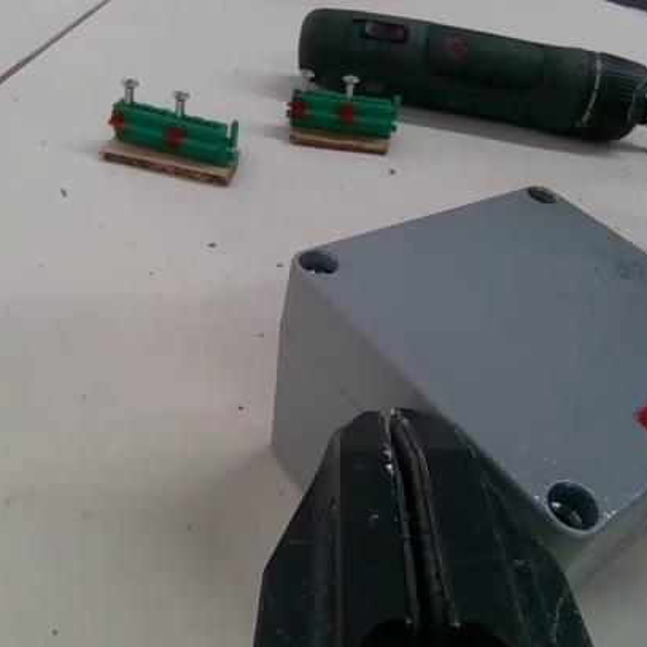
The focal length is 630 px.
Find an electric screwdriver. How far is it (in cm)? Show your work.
Position in the image: (569, 91)
Edge pixels: (299, 43), (629, 101)
Size in pixels = sqrt((629 - 299)^2 + (101 - 43)^2) = 335 px
Real size: about 15.8 cm
Distance from the camera = focal length * real size / size in pixels = 630 * 15.8 / 335 = 29.7 cm
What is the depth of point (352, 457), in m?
0.083
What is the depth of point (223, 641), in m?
0.118
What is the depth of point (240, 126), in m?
0.265
